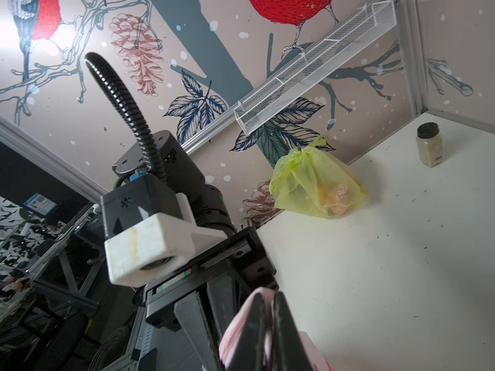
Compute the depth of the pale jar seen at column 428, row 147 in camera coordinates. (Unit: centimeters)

Around 51.6 cm.

